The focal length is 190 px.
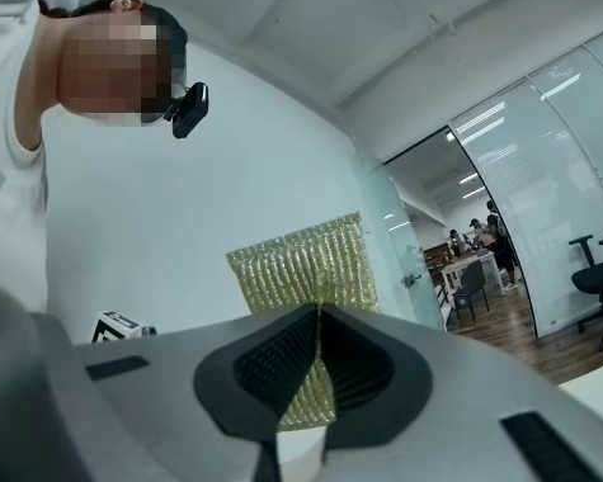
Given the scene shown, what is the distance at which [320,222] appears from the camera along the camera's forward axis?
98.9cm

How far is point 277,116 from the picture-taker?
1.05m

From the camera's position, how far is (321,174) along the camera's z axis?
116.5cm

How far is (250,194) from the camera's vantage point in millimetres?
750

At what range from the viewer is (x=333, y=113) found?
219.3 centimetres

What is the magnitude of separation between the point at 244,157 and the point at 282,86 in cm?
144.9

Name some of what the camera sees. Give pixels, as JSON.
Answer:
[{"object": "scrubber", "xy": [301, 263]}]

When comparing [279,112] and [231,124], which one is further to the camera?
[279,112]

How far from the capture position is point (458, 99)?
4.324 feet

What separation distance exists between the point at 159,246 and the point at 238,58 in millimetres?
1724

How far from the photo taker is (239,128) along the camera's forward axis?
2.648 ft

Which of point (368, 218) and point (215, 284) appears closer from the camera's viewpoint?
point (215, 284)

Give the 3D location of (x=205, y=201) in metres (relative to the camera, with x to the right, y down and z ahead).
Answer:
(-0.330, -0.128, 0.615)

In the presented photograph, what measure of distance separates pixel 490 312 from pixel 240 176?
348.0 cm

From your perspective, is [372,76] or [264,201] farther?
[372,76]

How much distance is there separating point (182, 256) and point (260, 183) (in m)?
0.44

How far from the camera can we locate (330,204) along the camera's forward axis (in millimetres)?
1112

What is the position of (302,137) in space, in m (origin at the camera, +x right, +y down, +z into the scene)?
(-0.003, -0.690, 1.169)
